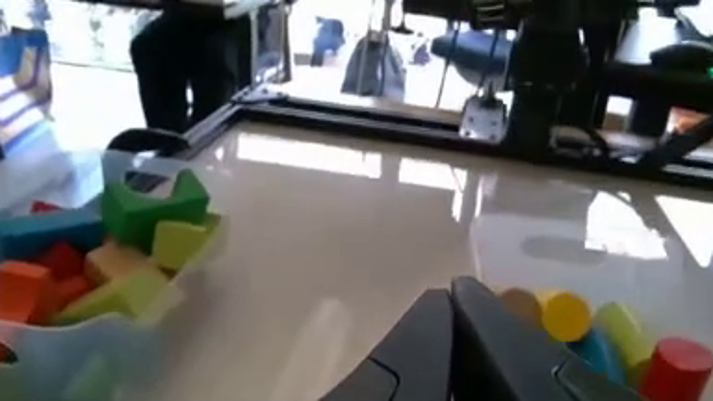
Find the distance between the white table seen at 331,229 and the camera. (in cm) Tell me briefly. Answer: Its depth is about 53.8 centimetres.
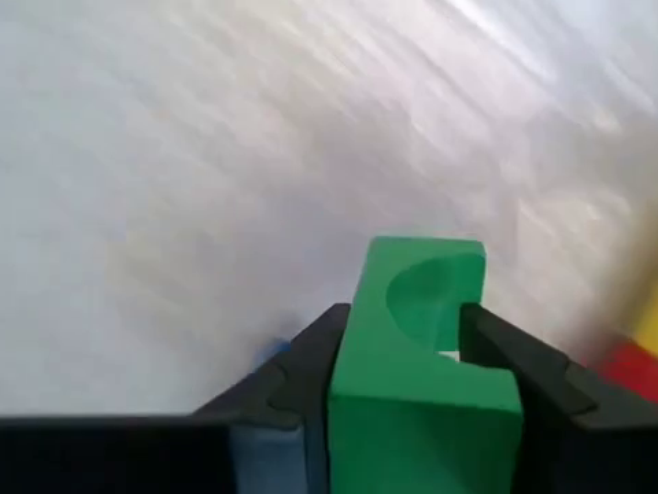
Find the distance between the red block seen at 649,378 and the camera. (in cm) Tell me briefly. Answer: Its depth is about 13.8 centimetres.
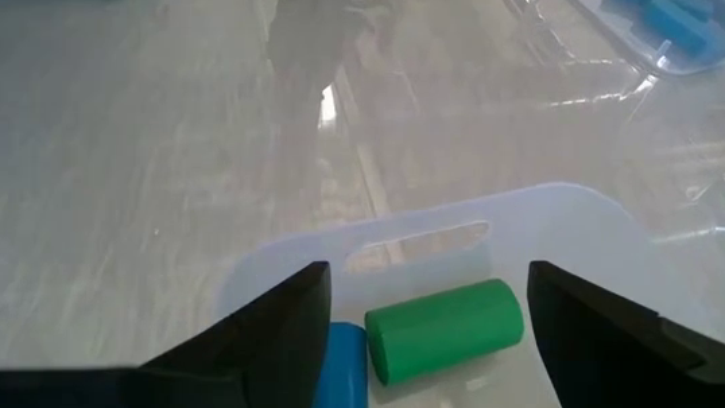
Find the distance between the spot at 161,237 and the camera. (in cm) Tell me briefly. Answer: Its depth is about 22.0 centimetres.
